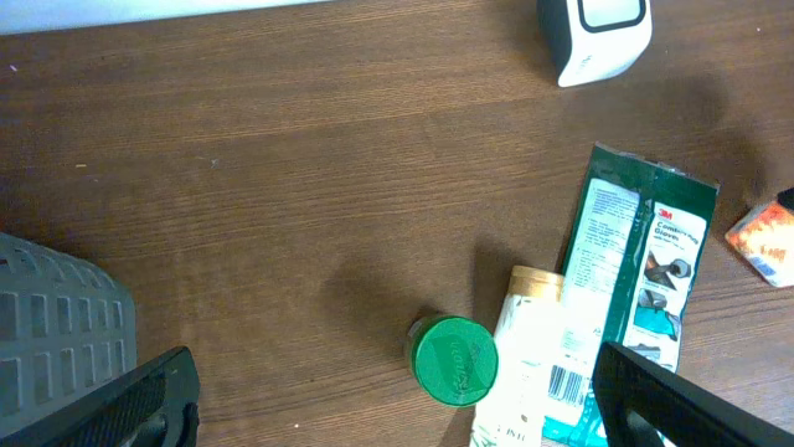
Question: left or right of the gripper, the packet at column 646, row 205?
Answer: right

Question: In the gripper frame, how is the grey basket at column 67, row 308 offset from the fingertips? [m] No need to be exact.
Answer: left by 0.21 m, down by 0.09 m, forward by 0.14 m

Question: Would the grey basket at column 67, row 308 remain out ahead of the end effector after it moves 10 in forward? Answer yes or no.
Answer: no

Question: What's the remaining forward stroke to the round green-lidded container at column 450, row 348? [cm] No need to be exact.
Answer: 17 cm

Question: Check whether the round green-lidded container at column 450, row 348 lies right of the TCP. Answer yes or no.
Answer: yes

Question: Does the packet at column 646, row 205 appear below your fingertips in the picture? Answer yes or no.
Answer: no

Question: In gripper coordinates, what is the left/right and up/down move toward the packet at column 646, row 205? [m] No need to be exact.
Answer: right by 0.26 m, down by 0.10 m

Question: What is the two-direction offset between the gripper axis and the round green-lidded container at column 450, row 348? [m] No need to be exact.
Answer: right by 0.04 m, down by 0.15 m

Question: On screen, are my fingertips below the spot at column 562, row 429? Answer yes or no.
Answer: no

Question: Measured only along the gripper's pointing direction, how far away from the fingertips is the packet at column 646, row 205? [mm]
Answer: 317 mm

